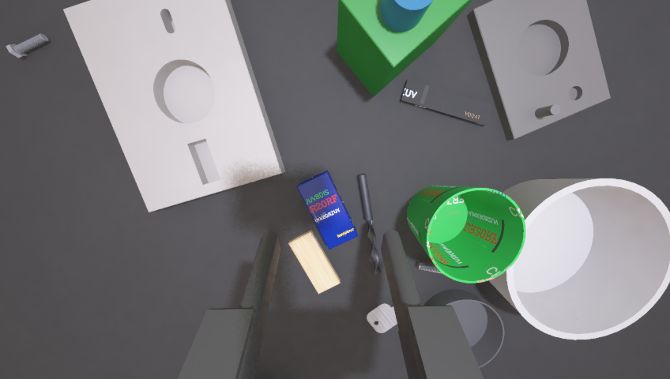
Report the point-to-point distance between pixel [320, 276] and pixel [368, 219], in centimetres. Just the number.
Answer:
6.3
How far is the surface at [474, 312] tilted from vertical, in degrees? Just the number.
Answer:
90
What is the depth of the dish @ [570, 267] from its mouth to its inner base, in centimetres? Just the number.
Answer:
4.1
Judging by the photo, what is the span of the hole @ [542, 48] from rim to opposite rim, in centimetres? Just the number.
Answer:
3.8
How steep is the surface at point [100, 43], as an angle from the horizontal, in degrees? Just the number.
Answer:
0
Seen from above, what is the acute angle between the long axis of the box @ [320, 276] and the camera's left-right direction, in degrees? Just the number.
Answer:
62
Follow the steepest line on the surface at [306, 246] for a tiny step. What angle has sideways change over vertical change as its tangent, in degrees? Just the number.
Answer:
90
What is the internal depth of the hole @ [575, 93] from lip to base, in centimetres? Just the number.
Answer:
0.4
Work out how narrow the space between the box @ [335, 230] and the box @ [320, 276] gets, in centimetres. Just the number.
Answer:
0.9
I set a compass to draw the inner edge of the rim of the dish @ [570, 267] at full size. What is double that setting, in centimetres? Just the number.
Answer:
10.4
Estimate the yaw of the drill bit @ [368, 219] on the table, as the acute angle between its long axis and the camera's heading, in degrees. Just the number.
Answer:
7
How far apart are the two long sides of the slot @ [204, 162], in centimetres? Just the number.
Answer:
1.4
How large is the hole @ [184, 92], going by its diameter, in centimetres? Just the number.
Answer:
4.3
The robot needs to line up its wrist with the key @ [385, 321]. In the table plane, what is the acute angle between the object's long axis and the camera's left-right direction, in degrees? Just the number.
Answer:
38
